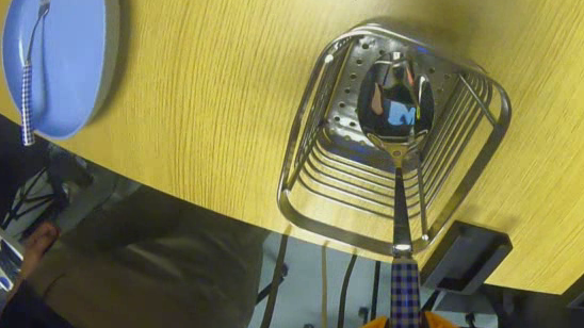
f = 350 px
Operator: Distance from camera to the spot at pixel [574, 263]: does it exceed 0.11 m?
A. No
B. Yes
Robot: B
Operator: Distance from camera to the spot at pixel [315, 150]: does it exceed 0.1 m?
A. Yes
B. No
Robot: A
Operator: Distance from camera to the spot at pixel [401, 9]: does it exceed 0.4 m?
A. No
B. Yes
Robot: A
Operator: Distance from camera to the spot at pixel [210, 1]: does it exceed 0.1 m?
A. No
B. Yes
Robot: B
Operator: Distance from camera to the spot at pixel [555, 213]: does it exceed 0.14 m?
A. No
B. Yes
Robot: B
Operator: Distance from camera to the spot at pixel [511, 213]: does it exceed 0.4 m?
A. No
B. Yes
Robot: A
